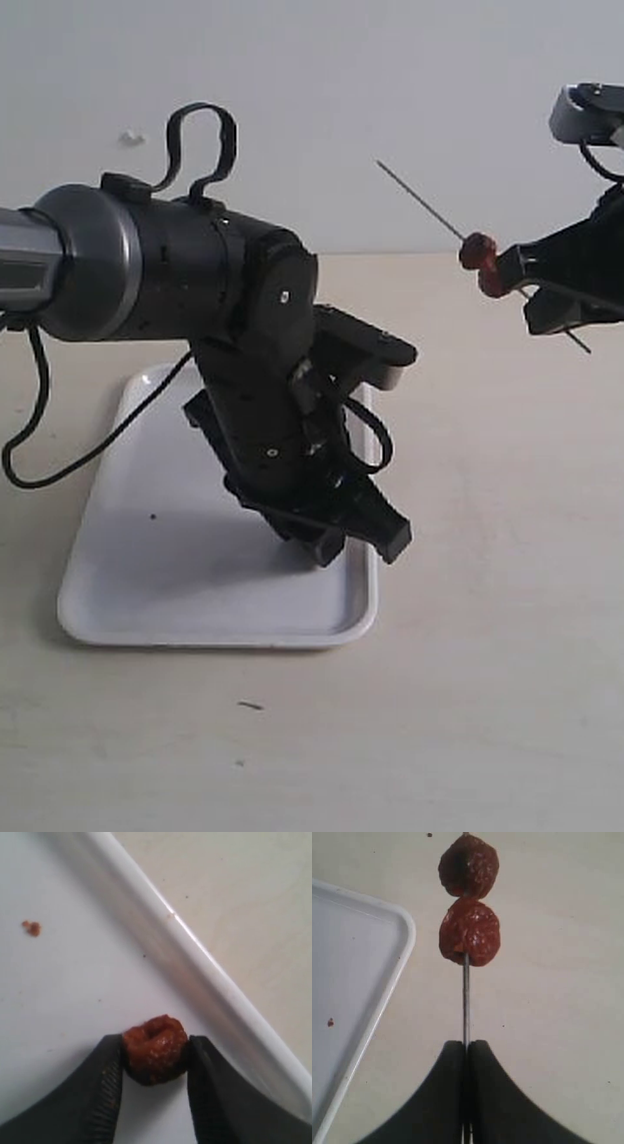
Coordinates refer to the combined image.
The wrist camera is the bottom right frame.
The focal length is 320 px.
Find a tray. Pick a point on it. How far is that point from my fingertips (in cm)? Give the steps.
Where the fingertips would meet: at (467, 1064), depth ≈ 12.0 cm
Tray: at (354, 963), depth ≈ 28.3 cm
Ahead = object depth - fingertip depth = 28.3 - 12.0 = 16.3 cm
Right of the fingertips ≈ -9.8 cm
Down from the fingertips ≈ -4.4 cm
Straight-line distance = √(ahead² + right² + down²) = √(16.3² + (-9.8)² + (-4.4)²) = 19.5 cm
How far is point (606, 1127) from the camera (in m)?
0.20
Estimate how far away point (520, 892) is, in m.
0.26
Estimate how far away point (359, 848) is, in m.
0.32
